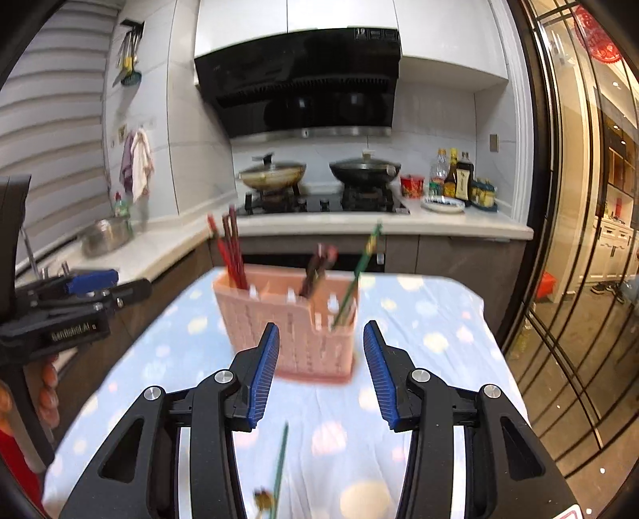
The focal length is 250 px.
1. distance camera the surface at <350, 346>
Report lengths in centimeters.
29.6
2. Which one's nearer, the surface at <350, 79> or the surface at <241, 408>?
surface at <241, 408>
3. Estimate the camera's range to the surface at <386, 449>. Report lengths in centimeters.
22.8
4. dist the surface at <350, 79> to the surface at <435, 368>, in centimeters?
109.3
